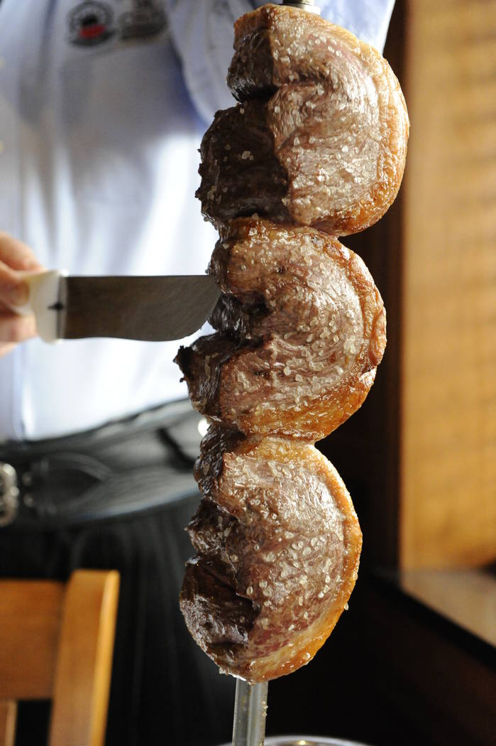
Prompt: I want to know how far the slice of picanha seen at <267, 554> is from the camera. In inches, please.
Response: 24.1 inches

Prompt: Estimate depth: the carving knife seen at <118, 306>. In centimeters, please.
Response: 66.1 centimeters

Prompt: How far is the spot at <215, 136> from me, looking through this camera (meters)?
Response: 0.604 meters

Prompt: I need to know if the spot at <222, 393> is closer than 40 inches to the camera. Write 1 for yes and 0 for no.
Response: 1

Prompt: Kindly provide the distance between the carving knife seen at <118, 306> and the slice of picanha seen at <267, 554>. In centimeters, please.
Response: 16.6 centimeters

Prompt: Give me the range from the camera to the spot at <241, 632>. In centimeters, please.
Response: 61.3 centimeters

